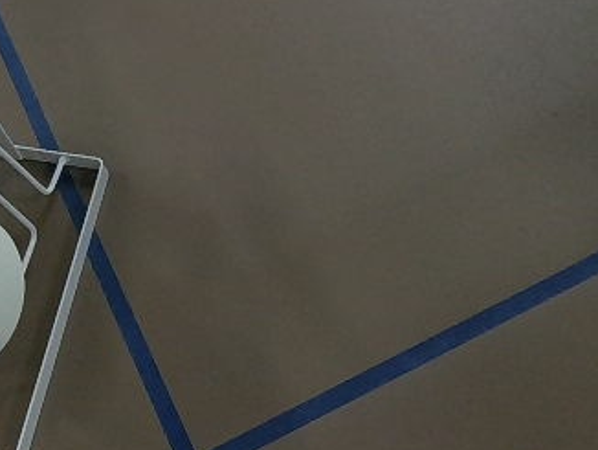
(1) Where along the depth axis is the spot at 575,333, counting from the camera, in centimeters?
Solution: Somewhere near 44 centimeters.
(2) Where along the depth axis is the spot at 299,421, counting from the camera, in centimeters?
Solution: Somewhere near 43 centimeters.
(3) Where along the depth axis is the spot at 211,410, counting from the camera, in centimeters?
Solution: Somewhere near 43 centimeters.
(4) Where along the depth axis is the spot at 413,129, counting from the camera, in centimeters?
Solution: Somewhere near 49 centimeters.
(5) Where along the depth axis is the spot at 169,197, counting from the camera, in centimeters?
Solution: Somewhere near 48 centimeters.
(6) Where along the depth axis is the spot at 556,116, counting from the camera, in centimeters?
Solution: Somewhere near 49 centimeters.
